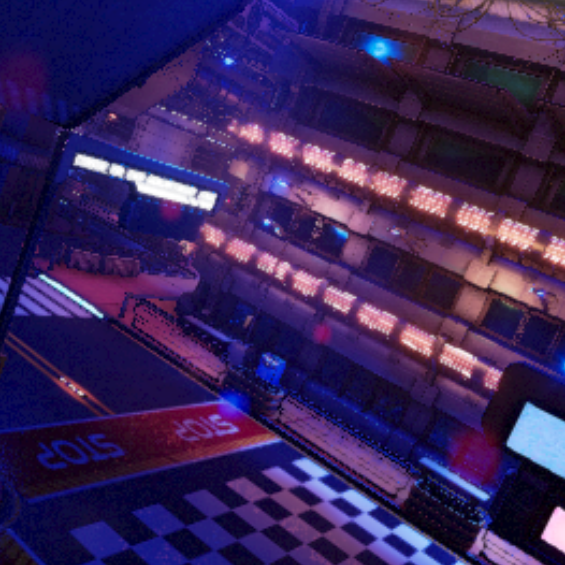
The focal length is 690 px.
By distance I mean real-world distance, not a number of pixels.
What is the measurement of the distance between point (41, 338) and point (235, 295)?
30.5 ft

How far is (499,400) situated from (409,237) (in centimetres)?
1790

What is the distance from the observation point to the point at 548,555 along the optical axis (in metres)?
6.75

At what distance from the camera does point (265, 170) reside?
29.1 m

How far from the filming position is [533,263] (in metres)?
23.7

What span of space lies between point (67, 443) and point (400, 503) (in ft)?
34.4

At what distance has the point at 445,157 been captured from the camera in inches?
1031

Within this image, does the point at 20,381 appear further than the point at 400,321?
No

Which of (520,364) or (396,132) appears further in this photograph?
(396,132)

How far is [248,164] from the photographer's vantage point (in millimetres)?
30159

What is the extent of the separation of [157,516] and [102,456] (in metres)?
2.50

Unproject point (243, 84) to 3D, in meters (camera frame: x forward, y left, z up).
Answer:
(47.40, 2.73, 13.66)

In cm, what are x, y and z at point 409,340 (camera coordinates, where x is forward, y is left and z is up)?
(2482, -451, -208)

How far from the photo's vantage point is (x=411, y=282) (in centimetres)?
2653

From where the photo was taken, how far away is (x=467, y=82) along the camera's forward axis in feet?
69.0

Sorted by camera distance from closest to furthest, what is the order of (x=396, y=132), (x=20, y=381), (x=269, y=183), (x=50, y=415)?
(x=50, y=415)
(x=20, y=381)
(x=396, y=132)
(x=269, y=183)

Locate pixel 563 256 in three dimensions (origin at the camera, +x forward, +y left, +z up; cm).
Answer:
(2239, -899, 82)

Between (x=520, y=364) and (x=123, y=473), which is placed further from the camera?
(x=123, y=473)

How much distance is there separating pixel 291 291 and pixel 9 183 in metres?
18.5

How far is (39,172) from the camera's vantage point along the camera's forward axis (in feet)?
128

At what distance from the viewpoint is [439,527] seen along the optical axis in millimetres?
20562

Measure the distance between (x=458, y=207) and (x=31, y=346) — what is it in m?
15.2

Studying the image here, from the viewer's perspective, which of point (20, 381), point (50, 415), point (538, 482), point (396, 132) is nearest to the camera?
point (538, 482)
